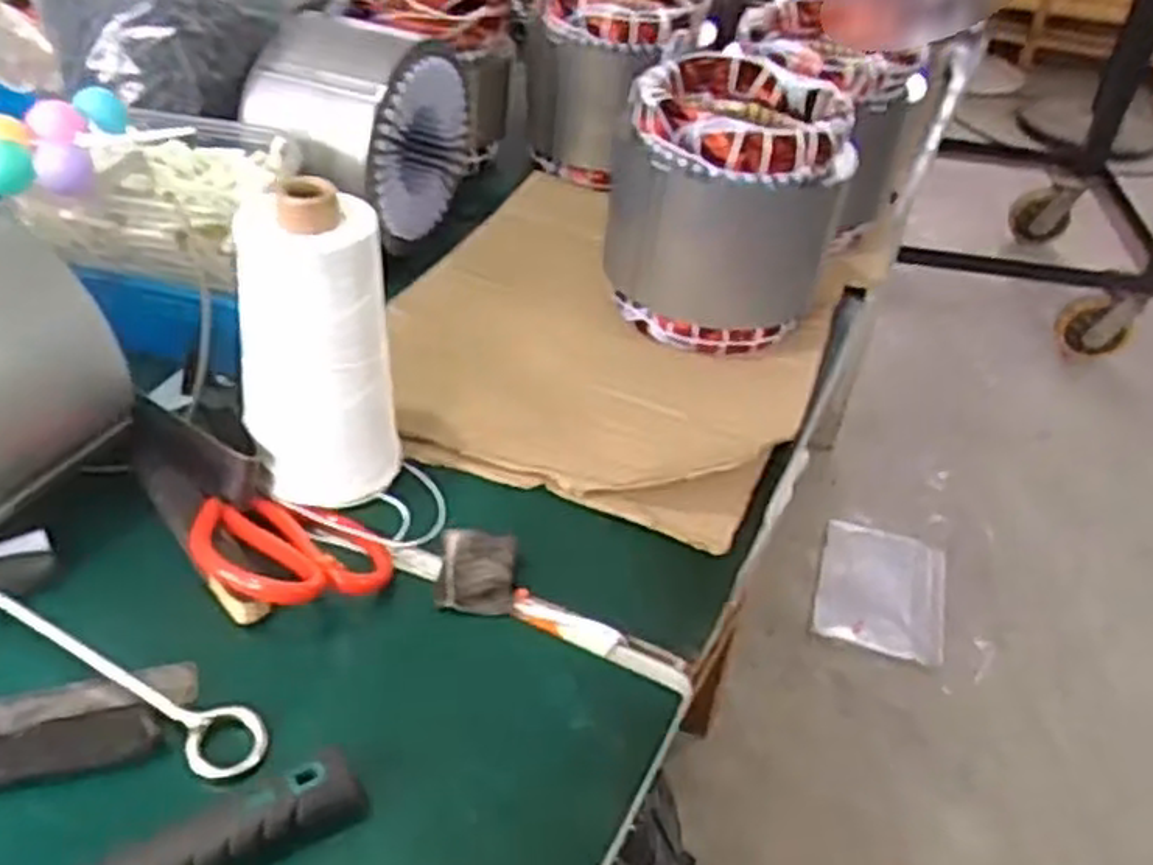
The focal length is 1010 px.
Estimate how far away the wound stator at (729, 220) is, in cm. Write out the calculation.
Edges: (729, 48), (729, 353)
True size ≈ 20.8 cm
Size in the image = 353 − 48 = 305 px
Depth = focal length × true size ÷ size in the image = 1010 × 20.8 ÷ 305 = 68.9 cm
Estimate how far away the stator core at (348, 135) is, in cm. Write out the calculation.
Edges: (278, 29), (458, 187)
True size ≈ 17.6 cm
Size in the image = √((458 − 278)² + (187 − 29)²) = 240 px
Depth = focal length × true size ÷ size in the image = 1010 × 17.6 ÷ 240 = 74.1 cm
